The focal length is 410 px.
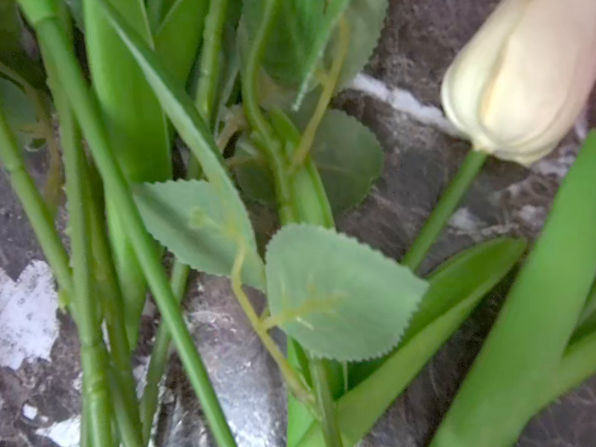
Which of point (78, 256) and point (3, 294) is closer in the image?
point (78, 256)

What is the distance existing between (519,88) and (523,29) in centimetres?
1.4

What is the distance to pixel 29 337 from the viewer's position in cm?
15.1

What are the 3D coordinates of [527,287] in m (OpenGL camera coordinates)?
(0.061, -0.016, -0.100)

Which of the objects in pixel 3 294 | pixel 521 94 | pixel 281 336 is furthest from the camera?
pixel 3 294

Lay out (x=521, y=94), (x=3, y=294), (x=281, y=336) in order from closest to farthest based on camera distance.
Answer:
(x=521, y=94) → (x=281, y=336) → (x=3, y=294)

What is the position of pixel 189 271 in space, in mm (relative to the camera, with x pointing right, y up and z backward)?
(-35, -15, -138)

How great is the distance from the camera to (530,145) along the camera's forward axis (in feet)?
0.342

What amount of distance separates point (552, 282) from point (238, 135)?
0.094 m

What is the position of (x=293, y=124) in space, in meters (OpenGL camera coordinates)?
(0.000, 0.025, -0.116)

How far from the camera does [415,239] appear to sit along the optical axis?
0.124 meters

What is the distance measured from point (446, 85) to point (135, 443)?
0.127 meters

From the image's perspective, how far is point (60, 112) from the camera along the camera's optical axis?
0.383 ft

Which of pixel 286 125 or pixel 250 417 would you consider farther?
pixel 250 417

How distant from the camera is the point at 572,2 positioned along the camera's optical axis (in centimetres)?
10.0

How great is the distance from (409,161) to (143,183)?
0.079 m

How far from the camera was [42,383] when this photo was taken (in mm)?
150

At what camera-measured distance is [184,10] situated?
125 millimetres

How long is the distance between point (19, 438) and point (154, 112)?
12.0 cm

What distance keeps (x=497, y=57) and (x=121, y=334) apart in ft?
0.409

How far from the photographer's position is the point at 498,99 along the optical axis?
10.2 cm

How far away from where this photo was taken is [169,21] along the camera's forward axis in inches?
4.89
